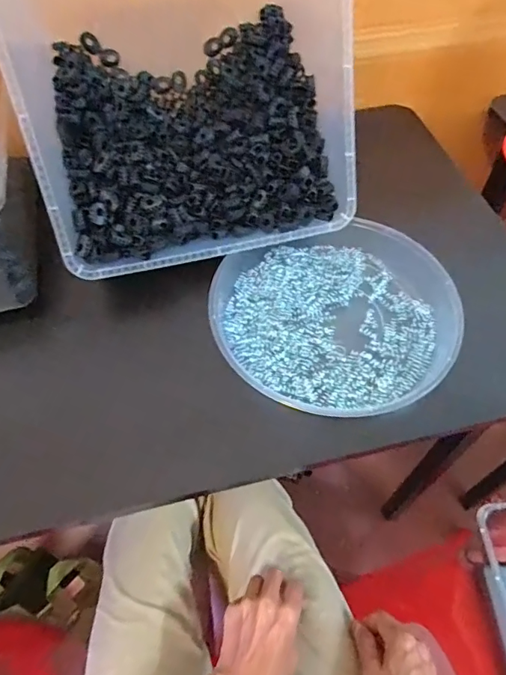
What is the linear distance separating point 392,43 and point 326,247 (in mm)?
356

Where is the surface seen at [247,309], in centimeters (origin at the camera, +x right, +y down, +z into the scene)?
(-0.6, -2.8, 47.2)

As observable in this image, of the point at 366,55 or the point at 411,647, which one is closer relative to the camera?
the point at 411,647

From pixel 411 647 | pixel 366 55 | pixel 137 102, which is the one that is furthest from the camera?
pixel 366 55

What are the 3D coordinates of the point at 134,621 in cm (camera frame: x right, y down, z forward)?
(-12.1, 29.0, 47.6)

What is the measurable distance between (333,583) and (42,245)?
483mm

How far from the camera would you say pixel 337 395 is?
41.6 centimetres

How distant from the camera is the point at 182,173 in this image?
1.635 feet

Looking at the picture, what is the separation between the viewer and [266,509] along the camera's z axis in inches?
22.02

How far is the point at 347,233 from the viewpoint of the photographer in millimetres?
544

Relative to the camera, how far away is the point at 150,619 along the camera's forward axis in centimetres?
48.4

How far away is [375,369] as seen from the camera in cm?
43.4

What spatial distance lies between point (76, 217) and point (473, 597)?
2.138 feet

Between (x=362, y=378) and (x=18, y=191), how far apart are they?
0.374 meters

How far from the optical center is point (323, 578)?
0.521 metres

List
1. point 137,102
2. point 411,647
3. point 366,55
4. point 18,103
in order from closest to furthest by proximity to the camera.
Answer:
point 18,103, point 411,647, point 137,102, point 366,55

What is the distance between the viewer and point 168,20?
22.51 inches

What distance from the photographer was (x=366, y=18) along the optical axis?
622 mm

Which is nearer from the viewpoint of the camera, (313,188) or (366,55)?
(313,188)

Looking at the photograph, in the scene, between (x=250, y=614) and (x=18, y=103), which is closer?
(x=18, y=103)

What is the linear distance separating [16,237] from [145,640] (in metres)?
0.422

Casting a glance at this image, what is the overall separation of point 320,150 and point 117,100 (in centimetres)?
22.0

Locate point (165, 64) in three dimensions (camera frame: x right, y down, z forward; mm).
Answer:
(-111, -346, 592)
